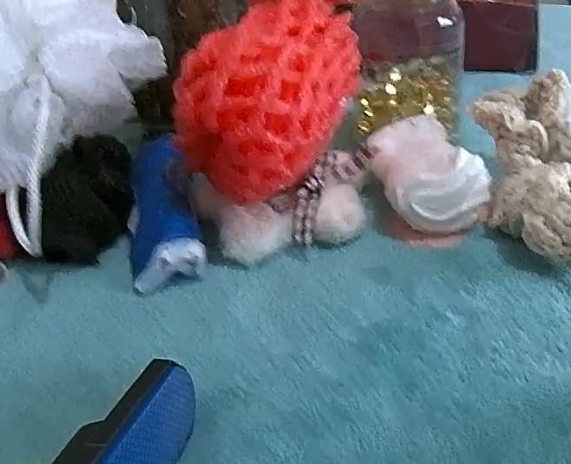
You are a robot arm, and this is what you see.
Q: Report the point-to-point distance between pixel x=417, y=17 and pixel x=14, y=137. [millimetres]
A: 142
Q: Pixel x=517, y=341 and pixel x=14, y=137: which of them is farther from the lens?
A: pixel x=14, y=137
Q: camera to pixel x=24, y=341 distance pls
[millimetres]
A: 145
Q: Pixel x=167, y=48 is how far from pixel x=24, y=341 (millimetres)?
A: 119
Q: Give the depth of pixel x=479, y=205 relative to the camera. [millimetres]
A: 154
Q: quick q: pixel x=417, y=17 under 95 mm from the cam? Yes or no?
A: No.
